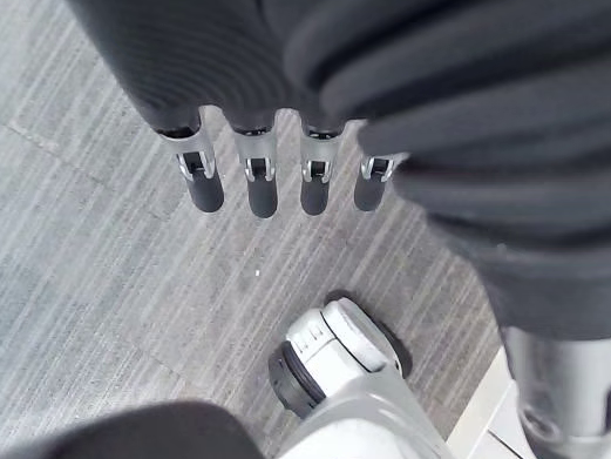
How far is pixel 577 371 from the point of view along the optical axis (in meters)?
0.07

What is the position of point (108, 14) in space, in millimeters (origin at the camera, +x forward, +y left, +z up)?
(68, 36, 39)

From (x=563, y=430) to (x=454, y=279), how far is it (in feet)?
1.86

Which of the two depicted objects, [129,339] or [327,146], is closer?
[327,146]

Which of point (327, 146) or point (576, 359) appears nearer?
point (576, 359)

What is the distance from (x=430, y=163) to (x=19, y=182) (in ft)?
2.90

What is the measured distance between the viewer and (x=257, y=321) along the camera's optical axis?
65.8 centimetres

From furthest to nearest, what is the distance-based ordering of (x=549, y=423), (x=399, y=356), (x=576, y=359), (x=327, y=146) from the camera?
(x=399, y=356)
(x=327, y=146)
(x=549, y=423)
(x=576, y=359)

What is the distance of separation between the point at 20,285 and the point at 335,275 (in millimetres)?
602

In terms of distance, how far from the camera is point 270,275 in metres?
0.66

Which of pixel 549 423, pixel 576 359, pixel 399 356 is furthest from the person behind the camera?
pixel 399 356

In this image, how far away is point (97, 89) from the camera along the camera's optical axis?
732 millimetres

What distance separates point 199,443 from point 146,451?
0.035 ft

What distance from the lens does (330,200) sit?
66.3 cm

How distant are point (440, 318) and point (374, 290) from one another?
0.415ft

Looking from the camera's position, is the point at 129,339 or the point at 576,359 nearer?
the point at 576,359

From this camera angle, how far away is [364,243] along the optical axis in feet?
2.14

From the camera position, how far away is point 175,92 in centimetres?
8.7

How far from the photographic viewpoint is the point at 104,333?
2.244 ft

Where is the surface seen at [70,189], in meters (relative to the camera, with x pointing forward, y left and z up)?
(0.717, 0.448, 0.075)

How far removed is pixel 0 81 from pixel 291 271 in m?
0.71

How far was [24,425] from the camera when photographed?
0.70m

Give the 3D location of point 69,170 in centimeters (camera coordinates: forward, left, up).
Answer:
(72.1, 45.2, 11.2)
